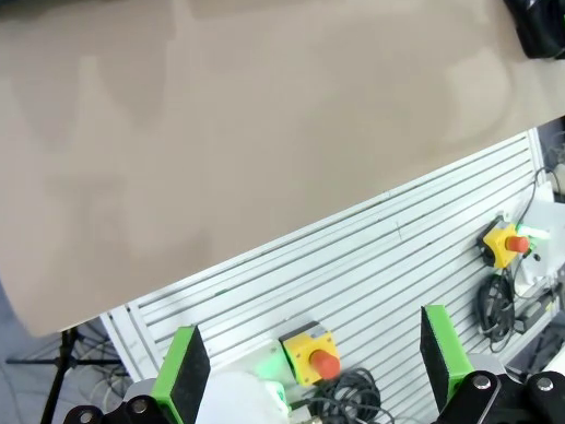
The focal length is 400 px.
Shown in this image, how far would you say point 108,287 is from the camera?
40.6 centimetres

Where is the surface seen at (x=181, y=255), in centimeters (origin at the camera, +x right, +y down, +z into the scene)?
(-11.3, 4.8, 43.5)

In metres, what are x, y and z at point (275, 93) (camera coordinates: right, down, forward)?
(-0.009, -0.143, 0.464)

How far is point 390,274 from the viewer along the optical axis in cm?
71.6

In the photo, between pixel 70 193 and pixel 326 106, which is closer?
pixel 70 193

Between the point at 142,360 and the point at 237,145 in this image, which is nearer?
the point at 237,145

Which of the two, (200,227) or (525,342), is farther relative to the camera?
(525,342)

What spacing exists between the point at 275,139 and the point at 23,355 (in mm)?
1264

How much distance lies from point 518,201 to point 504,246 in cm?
17.5

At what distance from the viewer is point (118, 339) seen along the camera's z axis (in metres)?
0.543

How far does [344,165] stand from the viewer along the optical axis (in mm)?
506

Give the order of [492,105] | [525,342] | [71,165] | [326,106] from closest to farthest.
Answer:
[71,165] → [326,106] → [492,105] → [525,342]

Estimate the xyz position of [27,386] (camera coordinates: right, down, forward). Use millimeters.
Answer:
(-932, 622, 1126)

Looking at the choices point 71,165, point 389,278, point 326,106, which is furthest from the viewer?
point 389,278

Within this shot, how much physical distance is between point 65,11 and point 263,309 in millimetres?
514

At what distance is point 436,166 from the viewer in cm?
56.7

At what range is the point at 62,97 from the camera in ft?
1.222

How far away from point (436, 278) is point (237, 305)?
416 mm

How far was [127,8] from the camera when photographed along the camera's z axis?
0.389m

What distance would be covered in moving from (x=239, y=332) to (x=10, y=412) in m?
1.211

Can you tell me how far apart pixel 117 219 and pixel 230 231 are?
0.424ft

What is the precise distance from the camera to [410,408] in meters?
0.766

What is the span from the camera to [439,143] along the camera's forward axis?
0.568m
